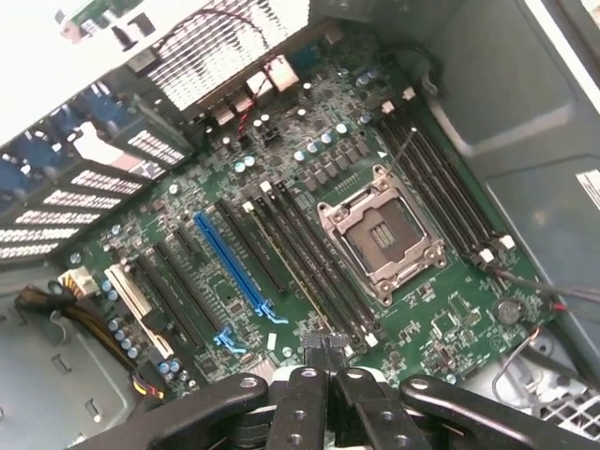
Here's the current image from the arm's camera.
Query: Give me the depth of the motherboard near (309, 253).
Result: Roughly 30.4 centimeters.
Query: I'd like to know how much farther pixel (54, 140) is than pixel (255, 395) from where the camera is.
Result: Roughly 9.8 centimeters.
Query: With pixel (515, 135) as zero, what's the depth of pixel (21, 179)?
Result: Roughly -4.8 centimeters.
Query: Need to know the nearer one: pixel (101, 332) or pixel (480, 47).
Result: Pixel (480, 47).
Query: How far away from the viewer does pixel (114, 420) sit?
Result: Roughly 26.0 centimeters.
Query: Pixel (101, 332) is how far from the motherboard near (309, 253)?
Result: Roughly 17.9 centimeters.
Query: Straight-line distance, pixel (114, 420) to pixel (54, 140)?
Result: Roughly 19.5 centimeters.
